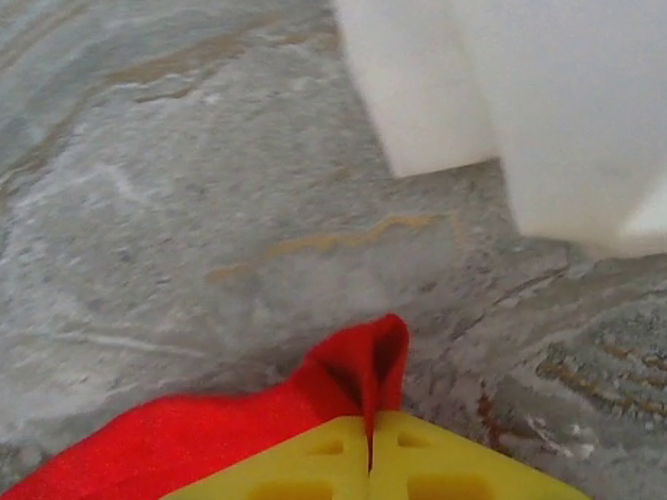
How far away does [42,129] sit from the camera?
0.577ft

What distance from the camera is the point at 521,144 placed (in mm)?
85

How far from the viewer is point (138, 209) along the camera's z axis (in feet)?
0.528

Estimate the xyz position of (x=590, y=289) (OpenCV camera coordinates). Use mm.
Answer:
(50, 8, 108)

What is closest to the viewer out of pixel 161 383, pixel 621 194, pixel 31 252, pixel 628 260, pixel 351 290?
pixel 621 194

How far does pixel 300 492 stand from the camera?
73mm

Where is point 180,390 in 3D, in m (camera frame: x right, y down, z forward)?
(-0.042, 0.039, 0.161)

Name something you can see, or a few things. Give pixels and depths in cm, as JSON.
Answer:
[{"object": "white shirt", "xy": [595, 39], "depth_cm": 8.4}]

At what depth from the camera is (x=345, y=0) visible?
0.351 feet

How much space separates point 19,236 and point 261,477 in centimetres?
14.9

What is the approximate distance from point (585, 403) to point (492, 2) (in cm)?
7.9

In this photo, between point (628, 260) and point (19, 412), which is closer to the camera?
point (628, 260)

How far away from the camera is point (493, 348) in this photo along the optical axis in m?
0.119

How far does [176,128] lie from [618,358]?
0.391ft

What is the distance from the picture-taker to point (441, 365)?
4.90 inches

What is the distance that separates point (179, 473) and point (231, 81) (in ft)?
0.345

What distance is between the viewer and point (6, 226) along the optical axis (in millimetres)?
189

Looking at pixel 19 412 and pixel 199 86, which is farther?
pixel 19 412
